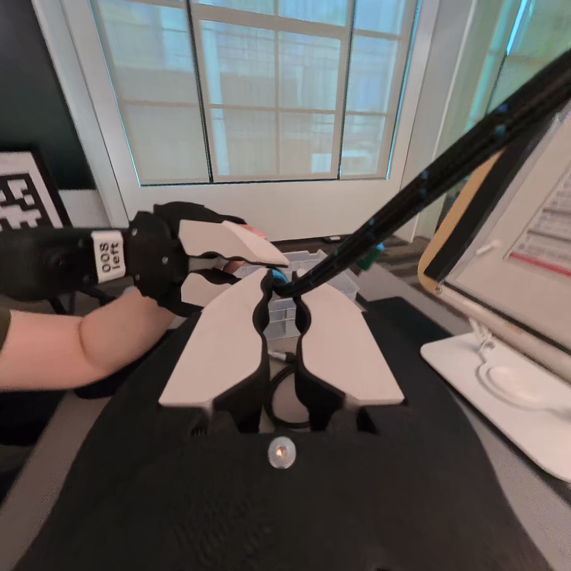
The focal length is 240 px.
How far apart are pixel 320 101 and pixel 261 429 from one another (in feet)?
10.528

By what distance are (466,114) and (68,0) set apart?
148.73 inches

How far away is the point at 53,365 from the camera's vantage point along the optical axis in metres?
0.321

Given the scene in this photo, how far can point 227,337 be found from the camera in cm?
8.4

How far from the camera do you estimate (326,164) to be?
2.938 m

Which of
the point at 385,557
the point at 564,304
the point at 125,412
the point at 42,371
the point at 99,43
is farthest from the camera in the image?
the point at 99,43

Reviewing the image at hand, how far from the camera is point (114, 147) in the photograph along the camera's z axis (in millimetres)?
2240

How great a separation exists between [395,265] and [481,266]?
239.9 centimetres

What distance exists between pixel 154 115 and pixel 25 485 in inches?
113.00

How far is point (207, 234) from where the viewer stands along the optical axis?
0.177 metres

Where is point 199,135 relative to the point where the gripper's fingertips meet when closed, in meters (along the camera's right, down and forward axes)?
(-0.869, -1.523, 2.294)

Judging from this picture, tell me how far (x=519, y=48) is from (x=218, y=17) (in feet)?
11.858

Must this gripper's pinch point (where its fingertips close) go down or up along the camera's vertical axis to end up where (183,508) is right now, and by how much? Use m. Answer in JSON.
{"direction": "down", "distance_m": 0.047}

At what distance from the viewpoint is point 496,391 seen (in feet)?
1.188

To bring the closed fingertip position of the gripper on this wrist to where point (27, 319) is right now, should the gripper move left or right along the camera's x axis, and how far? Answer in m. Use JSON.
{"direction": "left", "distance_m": 0.340}

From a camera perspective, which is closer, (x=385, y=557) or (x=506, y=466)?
(x=385, y=557)

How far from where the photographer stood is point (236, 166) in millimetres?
2664

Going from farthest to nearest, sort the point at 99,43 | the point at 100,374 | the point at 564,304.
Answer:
the point at 99,43 > the point at 100,374 > the point at 564,304

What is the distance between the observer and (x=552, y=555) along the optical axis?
8.69 inches

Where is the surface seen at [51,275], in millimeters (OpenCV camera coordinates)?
(-148, -6, 151)

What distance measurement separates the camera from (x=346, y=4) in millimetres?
2301

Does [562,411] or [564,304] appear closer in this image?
[564,304]

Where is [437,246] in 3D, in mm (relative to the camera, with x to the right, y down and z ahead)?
(254, -65, 400)

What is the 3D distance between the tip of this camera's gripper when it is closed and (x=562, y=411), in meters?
0.467

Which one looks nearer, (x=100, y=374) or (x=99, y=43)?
(x=100, y=374)

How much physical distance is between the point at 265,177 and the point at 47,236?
9.596ft

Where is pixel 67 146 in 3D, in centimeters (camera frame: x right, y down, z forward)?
(-93.8, -59.7, 103.1)
